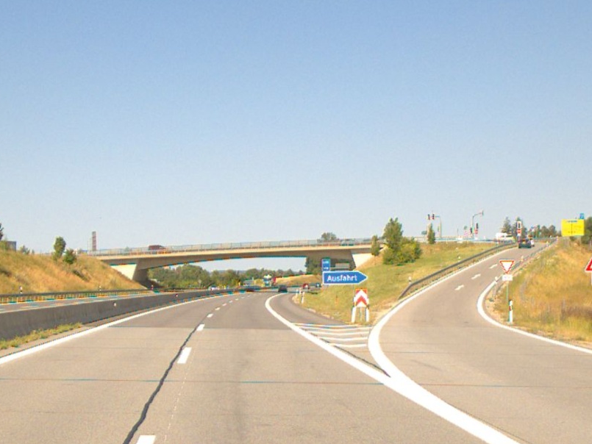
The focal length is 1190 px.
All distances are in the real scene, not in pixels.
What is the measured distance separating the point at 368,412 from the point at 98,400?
3.67 m

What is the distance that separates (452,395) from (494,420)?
3.00 m

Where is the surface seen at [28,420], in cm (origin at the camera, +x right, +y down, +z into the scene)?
(-302, 214, 1323)

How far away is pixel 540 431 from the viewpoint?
42.6 ft

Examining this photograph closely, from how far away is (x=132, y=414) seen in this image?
13899 millimetres

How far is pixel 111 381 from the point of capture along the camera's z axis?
60.2ft

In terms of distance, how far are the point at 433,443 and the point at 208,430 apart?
2417 millimetres

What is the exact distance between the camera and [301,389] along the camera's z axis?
17.6 metres

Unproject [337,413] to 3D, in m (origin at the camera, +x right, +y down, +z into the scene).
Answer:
(0.50, 2.23, 14.43)

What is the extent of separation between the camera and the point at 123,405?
1498 centimetres

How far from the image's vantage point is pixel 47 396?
16059 millimetres

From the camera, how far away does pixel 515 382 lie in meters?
19.5

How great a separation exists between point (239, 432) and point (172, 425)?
1054 millimetres

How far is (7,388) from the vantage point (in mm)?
17055

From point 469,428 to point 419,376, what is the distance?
7.37 metres

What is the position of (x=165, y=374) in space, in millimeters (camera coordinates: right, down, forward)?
(-2263, 2517, 20398)

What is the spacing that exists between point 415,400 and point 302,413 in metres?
2.57

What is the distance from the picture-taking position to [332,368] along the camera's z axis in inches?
878
